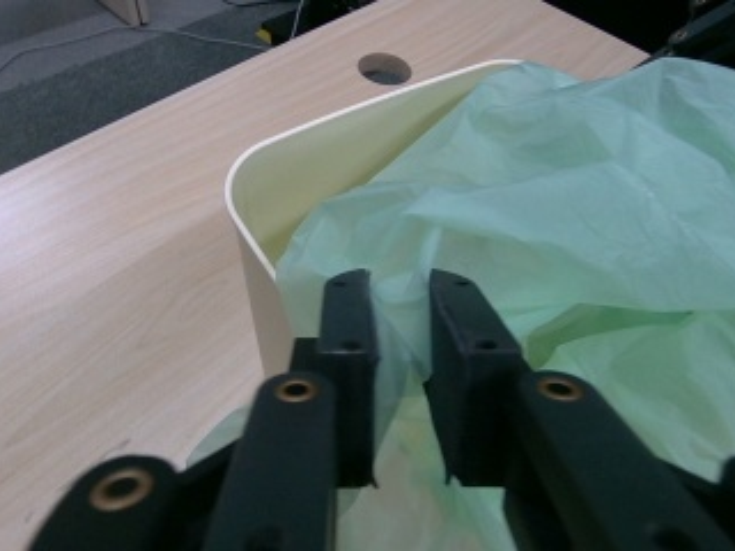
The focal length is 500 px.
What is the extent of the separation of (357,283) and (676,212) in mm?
91

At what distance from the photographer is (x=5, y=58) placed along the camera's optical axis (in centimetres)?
134.1

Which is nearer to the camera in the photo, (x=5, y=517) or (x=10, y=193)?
(x=5, y=517)

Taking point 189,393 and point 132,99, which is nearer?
point 189,393

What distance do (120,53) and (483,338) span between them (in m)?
1.658

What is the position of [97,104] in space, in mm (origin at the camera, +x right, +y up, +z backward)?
(-711, 451, -1281)

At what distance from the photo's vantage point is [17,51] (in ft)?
4.458

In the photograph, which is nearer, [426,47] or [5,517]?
[5,517]

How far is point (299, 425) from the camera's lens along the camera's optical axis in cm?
6.3

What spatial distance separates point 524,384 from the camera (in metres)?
0.072

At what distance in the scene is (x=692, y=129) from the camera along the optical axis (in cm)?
16.2

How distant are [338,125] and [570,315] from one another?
10.1 centimetres

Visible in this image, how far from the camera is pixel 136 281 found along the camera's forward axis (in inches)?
11.44

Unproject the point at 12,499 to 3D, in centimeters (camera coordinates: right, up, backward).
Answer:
(-16.1, -10.2, -21.8)

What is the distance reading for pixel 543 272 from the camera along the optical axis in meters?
0.122

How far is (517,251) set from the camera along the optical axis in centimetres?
12.0

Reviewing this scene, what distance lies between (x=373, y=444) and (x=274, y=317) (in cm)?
7.6
